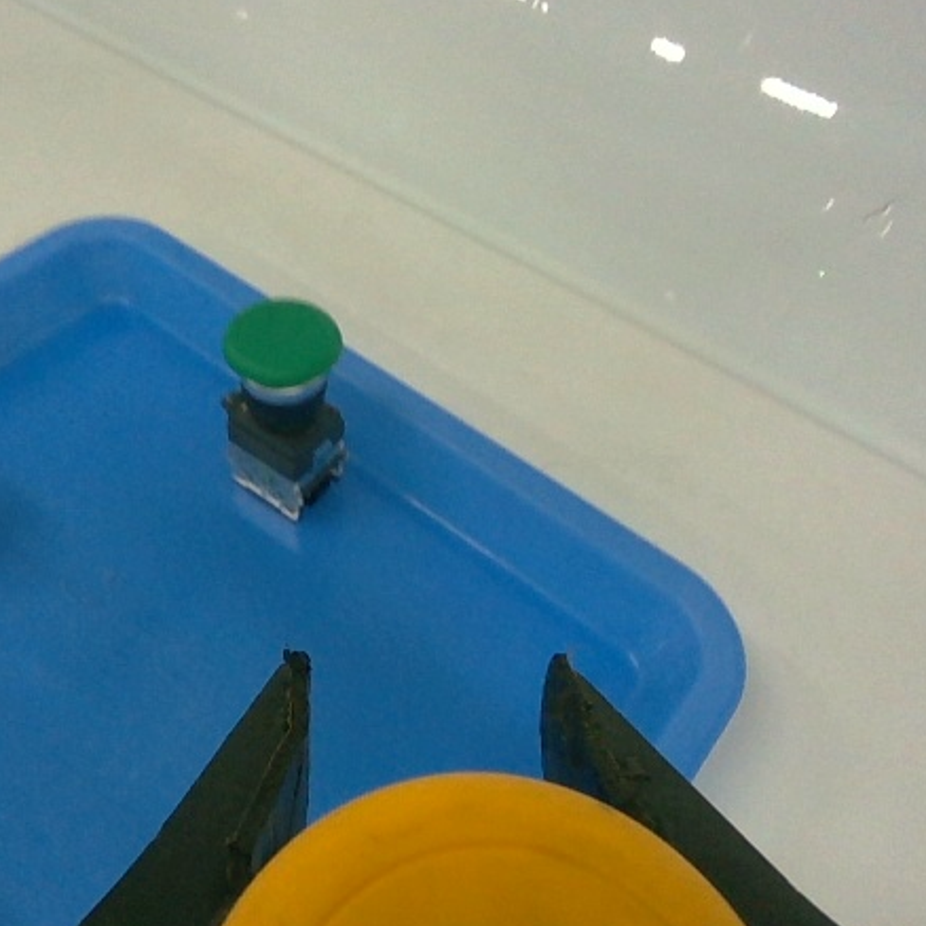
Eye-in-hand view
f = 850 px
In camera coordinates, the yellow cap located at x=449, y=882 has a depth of 6 cm.
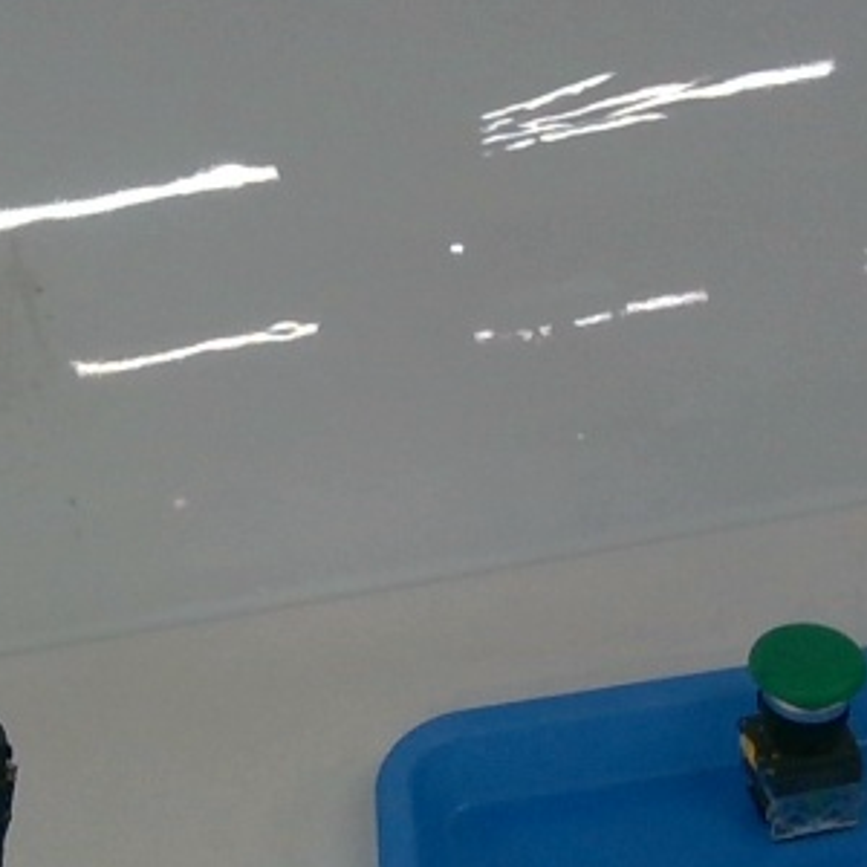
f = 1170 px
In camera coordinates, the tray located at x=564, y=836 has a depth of 44 cm.
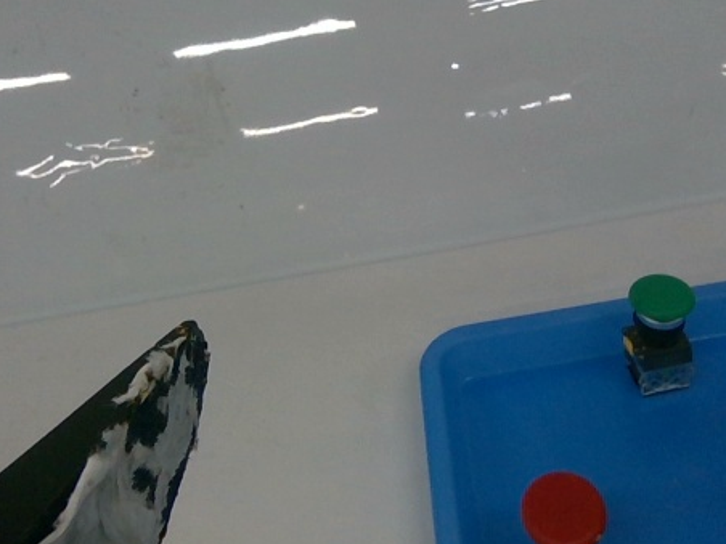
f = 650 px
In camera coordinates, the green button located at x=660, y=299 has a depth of 39 cm.
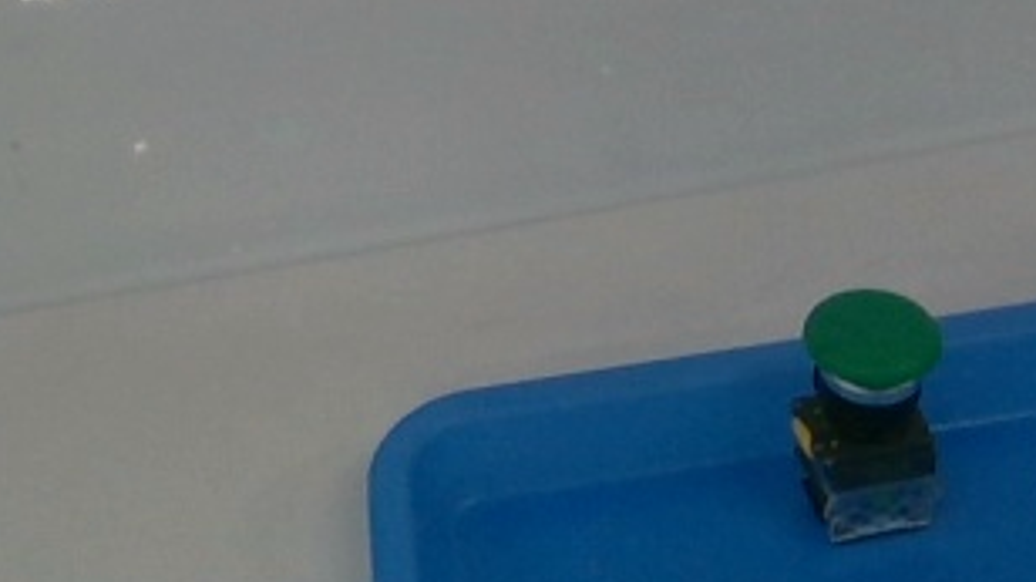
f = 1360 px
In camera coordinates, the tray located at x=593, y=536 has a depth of 44 cm.
